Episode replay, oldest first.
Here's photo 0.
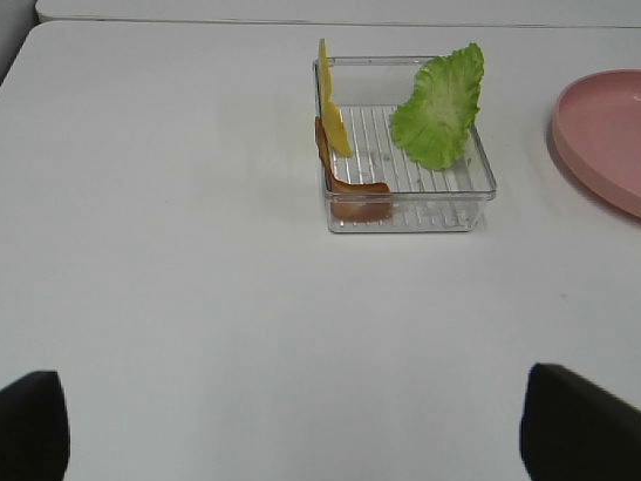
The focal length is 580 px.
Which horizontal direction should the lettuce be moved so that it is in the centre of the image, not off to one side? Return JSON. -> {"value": "left"}
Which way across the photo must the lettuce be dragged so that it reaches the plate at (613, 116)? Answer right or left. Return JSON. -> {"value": "right"}
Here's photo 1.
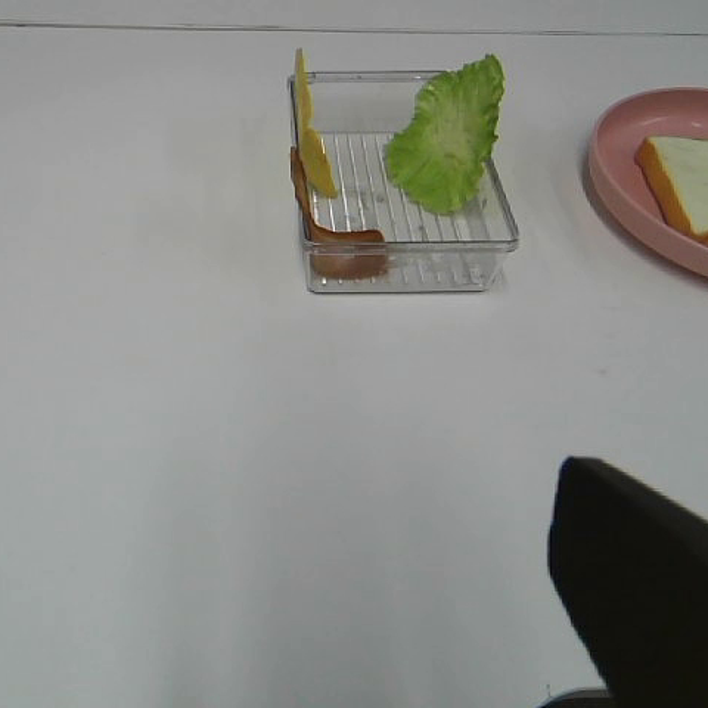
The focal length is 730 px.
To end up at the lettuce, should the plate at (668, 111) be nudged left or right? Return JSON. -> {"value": "left"}
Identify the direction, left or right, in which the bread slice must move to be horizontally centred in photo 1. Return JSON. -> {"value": "left"}
